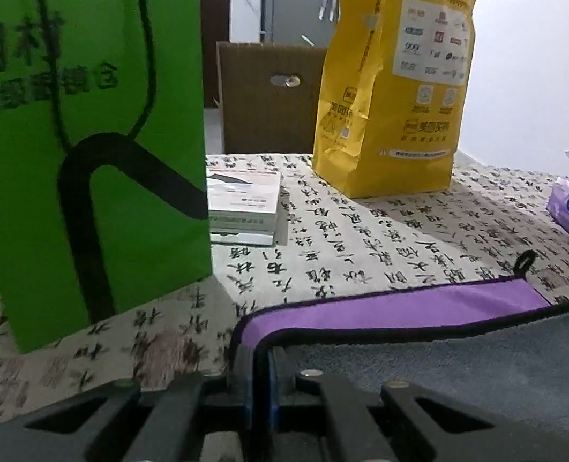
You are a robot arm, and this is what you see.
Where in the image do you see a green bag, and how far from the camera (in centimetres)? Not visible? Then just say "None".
(x=76, y=125), 20.9 centimeters
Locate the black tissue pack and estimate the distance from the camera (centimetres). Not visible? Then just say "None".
None
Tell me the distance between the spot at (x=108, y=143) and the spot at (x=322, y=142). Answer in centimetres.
Approximately 35.4 centimeters.
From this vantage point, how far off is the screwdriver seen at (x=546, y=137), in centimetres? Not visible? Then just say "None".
None
